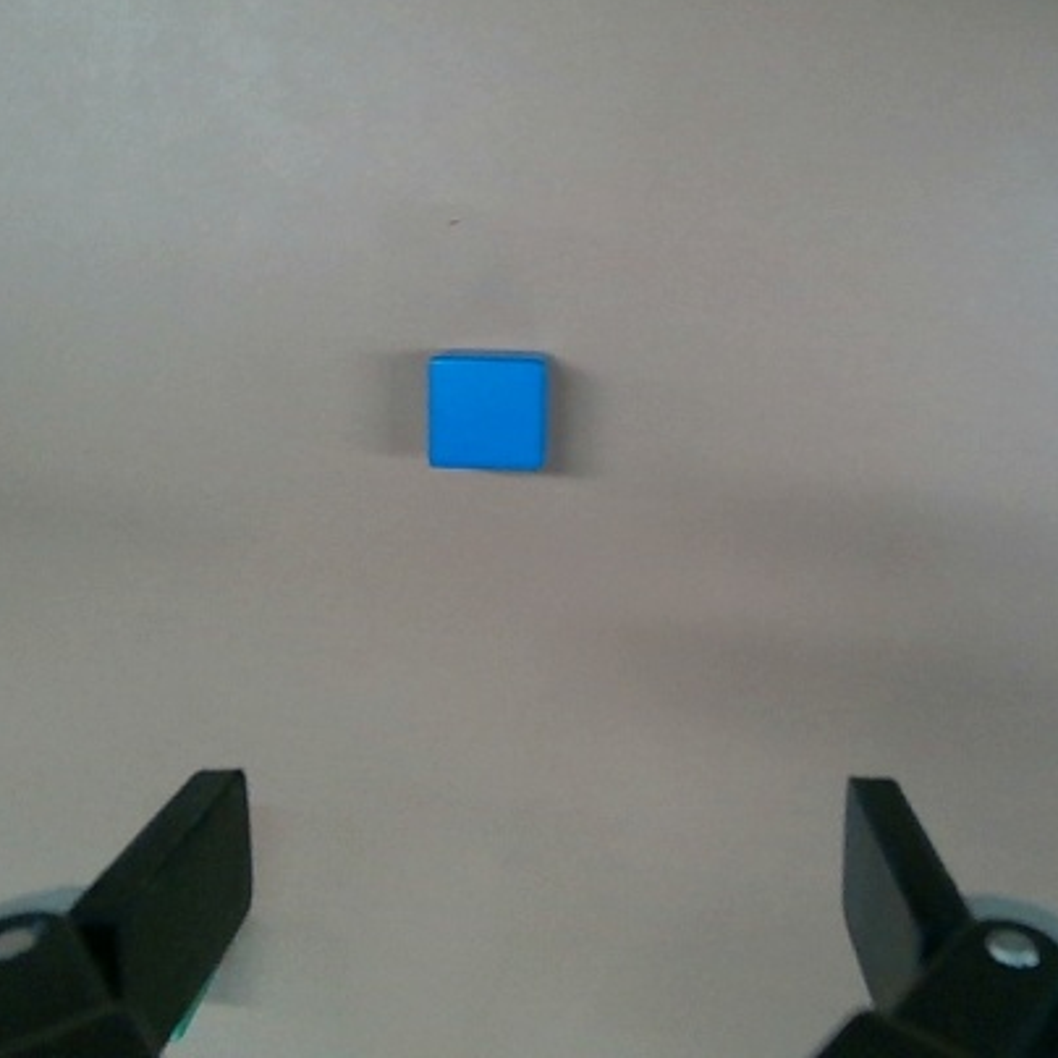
| the blue block est. width | 57 mm. |
| the blue block observed depth | 442 mm. |
